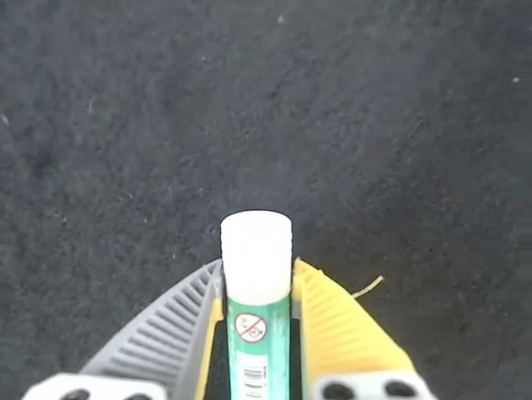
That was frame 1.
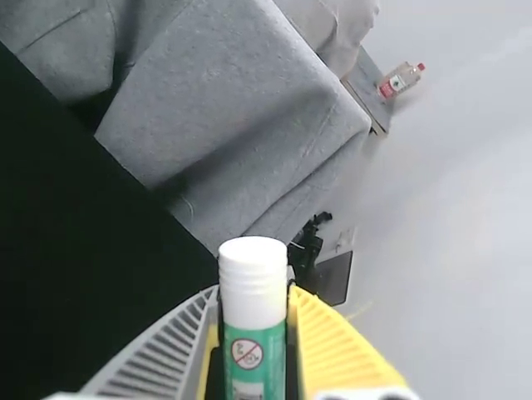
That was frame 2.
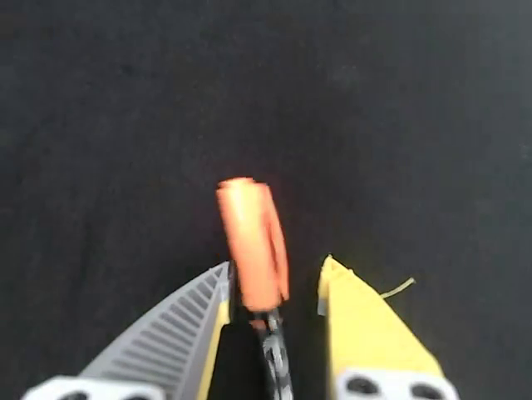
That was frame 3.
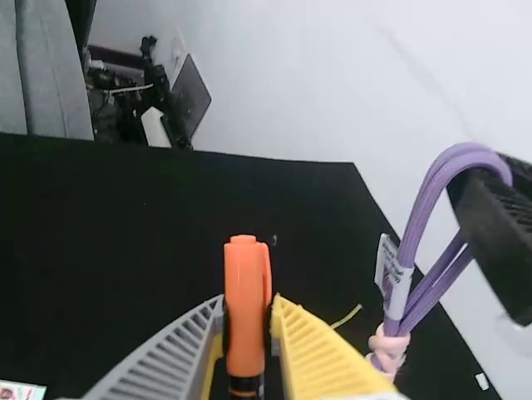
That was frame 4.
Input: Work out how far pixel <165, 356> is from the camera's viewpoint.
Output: 3.5 inches
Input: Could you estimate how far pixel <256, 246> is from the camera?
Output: 5.2 inches
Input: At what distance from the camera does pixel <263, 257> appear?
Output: 5.2 inches
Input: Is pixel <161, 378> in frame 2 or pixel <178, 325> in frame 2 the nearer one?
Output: Pixel <161, 378> in frame 2
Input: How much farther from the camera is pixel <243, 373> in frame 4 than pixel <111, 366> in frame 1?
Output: 1.3 inches
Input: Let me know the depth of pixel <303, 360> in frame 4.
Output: 3.6 inches
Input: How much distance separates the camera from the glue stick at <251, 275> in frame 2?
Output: 4.4 inches
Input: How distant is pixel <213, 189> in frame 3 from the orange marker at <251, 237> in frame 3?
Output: 1.8 inches
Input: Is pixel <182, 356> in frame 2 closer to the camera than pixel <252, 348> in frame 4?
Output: Yes
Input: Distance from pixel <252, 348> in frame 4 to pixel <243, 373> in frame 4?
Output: 0.3 inches
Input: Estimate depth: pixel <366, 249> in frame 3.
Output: 7.8 inches
